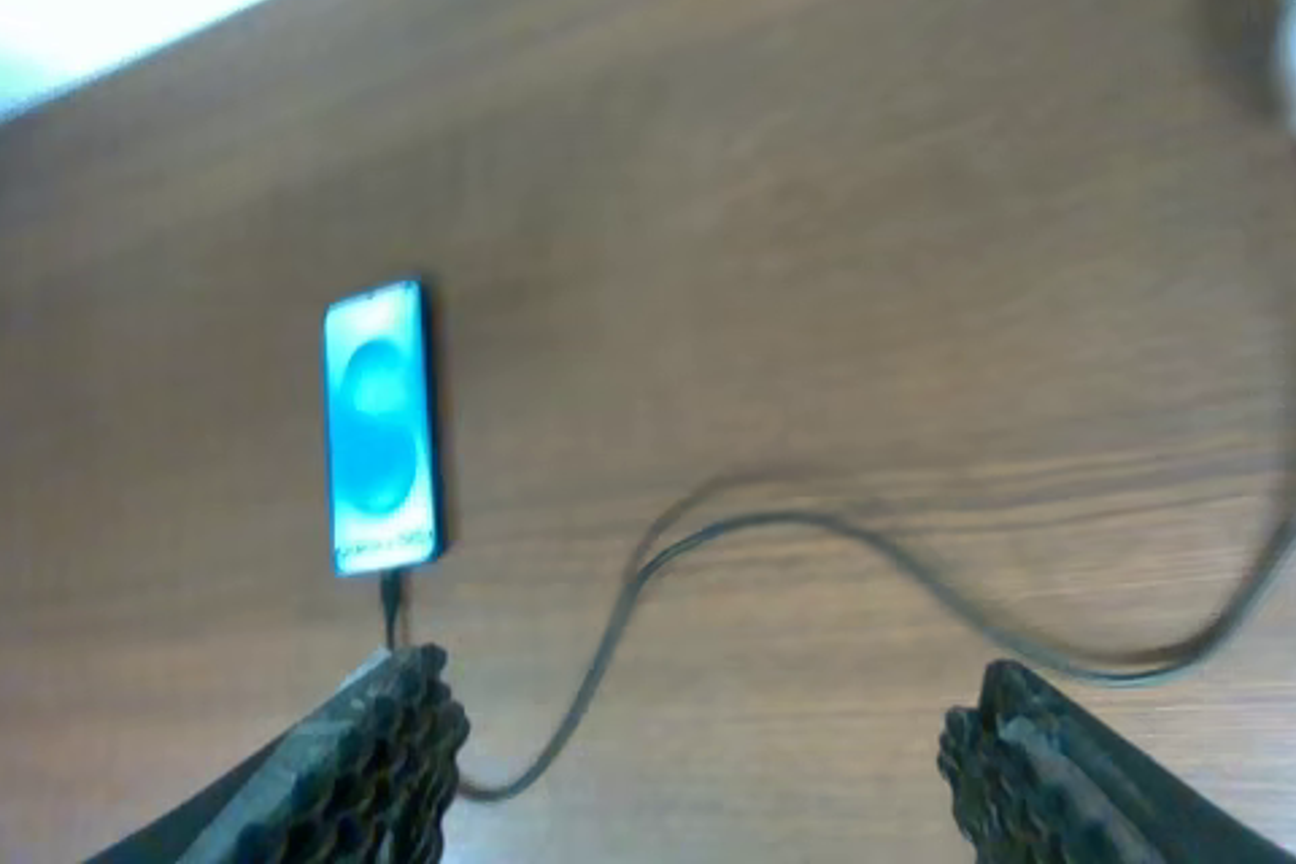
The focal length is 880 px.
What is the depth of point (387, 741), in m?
0.078
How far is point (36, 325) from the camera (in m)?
0.646
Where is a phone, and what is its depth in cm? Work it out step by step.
Location: (384, 471)
Opposite edges: (375, 291), (389, 569)
Size in pixels = √((389 − 375)² + (569 − 291)²) = 278 px
Actual size ≈ 15.9 cm
Distance from the camera = focal length × actual size ÷ size in pixels = 880 × 15.9 ÷ 278 = 50.3 cm
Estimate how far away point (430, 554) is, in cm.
46.5
